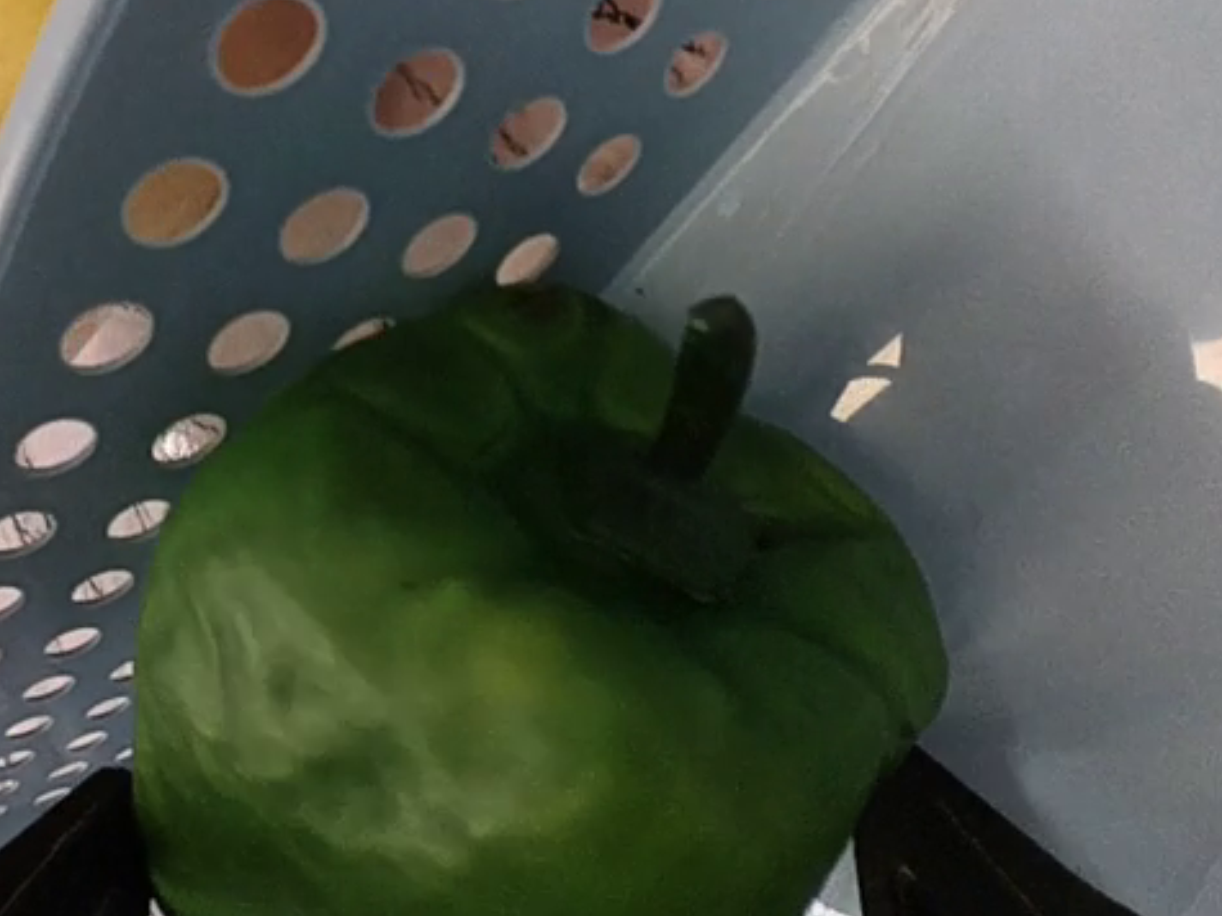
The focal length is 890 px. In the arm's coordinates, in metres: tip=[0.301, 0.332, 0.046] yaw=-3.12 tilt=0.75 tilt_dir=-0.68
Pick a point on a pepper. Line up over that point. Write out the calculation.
Pepper: at (538, 742)
Where the gripper would land: (498, 822)
Error right in the image ≈ 0.022 m
Error up in the image ≈ 0.025 m
Image right, in the arm's axes = (cos(yaw), sin(yaw)) = (cos(-3.12), sin(-3.12)) = (-1.000, -0.022)
Image up, in the arm's axes = (-sin(yaw), cos(yaw)) = (0.022, -1.000)
Move = error right · image right + error up · image up = 0.022 · (-1.000, -0.022) + 0.025 · (0.022, -1.000) = (-0.021, -0.025) m
Target = tip + move = (0.301, 0.332) + (-0.021, -0.025) = (0.280, 0.307) m
Length of the move = √((-0.021)² + (-0.025)²) = 0.033 m
Lined up before moving (within 0.02 m)? 0.033 ≥ 0.02, so no
